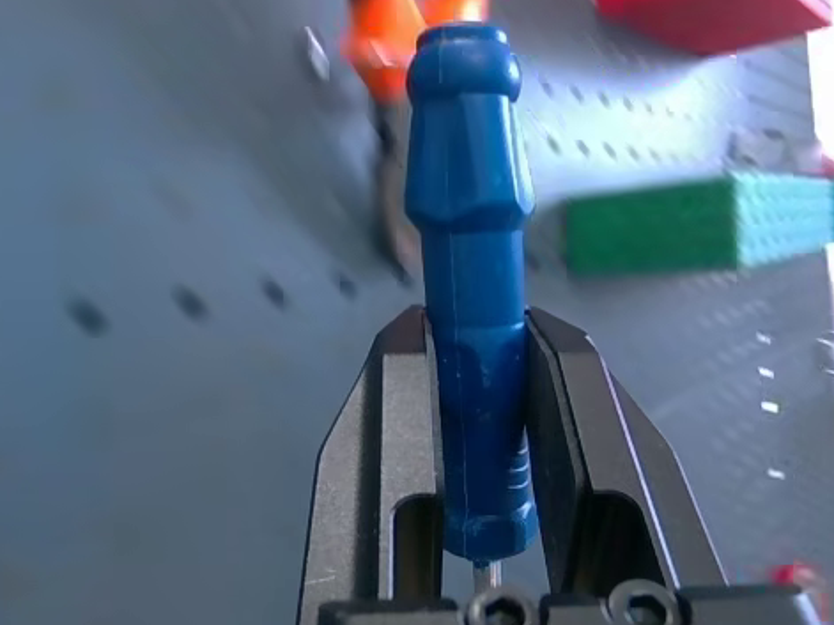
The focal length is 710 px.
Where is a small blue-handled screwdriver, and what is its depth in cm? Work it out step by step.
Location: (466, 169)
Edge pixels: (467, 23), (473, 561)
Size in pixels = √((473 - 467)² + (561 - 23)²) = 538 px
Actual size ≈ 9.4 cm
Distance = focal length · actual size / size in pixels = 710 · 9.4 / 538 = 12.4 cm
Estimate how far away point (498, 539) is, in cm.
12.8
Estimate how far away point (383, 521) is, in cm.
8.1
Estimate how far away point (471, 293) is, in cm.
11.8
